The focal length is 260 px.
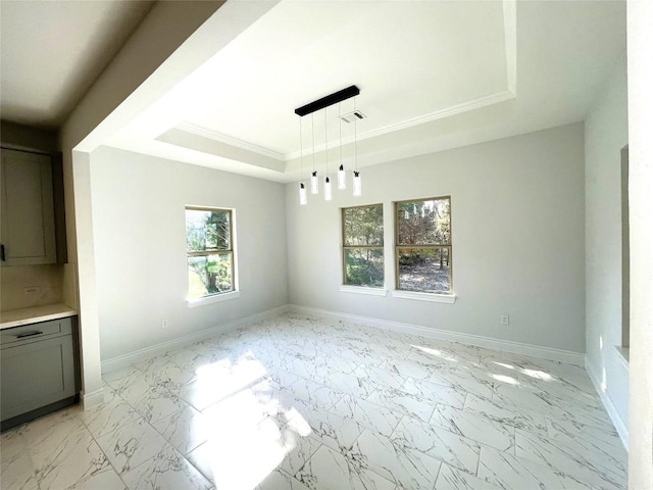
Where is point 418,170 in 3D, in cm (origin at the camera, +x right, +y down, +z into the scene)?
(131, -105, 374)

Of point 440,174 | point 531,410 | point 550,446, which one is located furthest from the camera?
point 440,174

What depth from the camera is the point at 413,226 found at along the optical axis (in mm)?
3930

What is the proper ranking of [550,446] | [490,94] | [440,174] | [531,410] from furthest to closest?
[440,174] → [490,94] → [531,410] → [550,446]

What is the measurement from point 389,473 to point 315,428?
2.02 feet

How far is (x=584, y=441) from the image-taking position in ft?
5.98

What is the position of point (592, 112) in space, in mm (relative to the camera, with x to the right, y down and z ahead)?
(2497, -1241, 2469)

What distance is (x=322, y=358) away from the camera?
3184 mm

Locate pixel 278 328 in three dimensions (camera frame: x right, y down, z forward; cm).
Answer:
(-80, 137, 432)

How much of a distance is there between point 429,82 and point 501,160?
1506mm

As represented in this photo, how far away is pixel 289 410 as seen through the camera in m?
2.24

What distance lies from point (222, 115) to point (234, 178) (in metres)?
1.49

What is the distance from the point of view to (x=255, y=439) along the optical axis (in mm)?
1936

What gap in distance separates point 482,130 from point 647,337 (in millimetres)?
3045

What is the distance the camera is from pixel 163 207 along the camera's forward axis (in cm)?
347

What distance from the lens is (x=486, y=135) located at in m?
3.05

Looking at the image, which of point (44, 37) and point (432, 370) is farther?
point (432, 370)

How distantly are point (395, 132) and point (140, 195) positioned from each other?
3.31 meters

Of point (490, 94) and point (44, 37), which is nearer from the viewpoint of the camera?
point (44, 37)

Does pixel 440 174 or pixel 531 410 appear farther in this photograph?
pixel 440 174

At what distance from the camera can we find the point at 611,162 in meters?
2.04

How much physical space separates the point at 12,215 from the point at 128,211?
0.96m

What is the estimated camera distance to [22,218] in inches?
91.3
